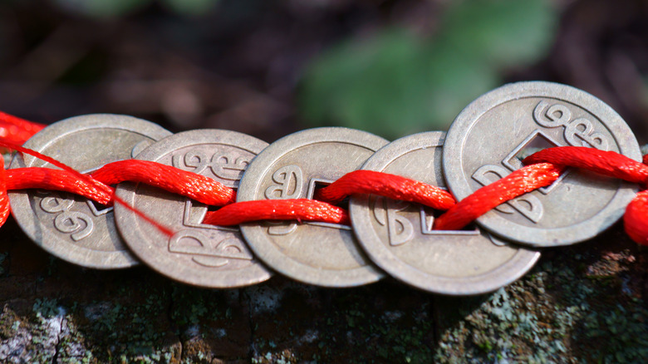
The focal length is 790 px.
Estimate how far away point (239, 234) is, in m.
0.095
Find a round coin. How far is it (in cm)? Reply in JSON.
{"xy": [527, 133], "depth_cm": 9.7}
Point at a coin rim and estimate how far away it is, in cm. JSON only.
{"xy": [552, 93], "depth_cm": 10.0}
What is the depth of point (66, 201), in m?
0.099
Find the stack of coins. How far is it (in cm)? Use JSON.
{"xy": [318, 167], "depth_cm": 9.9}
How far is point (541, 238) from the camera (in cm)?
9.0
